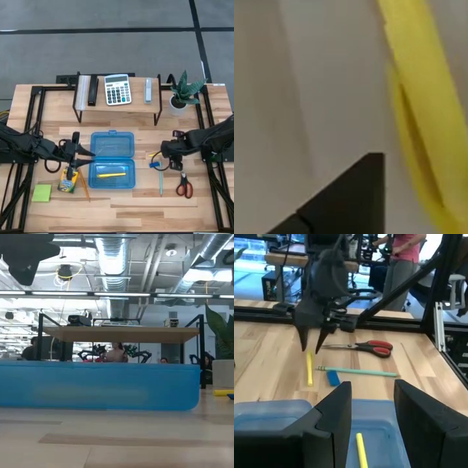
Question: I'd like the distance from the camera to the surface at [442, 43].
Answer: 109 mm

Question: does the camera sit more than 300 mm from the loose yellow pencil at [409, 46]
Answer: No

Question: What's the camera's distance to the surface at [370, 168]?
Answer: 93 mm

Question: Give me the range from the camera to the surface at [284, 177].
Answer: 117 mm

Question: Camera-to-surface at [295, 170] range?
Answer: 116 mm

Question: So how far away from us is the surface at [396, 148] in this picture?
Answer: 115 mm

